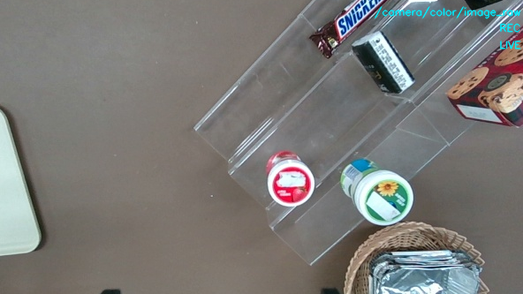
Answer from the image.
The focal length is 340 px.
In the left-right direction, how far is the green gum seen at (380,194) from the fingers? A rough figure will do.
Right 0.14 metres.
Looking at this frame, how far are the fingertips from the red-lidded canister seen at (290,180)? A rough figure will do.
0.25 metres.
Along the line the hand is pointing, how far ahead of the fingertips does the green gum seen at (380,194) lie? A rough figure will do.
0.18 metres.
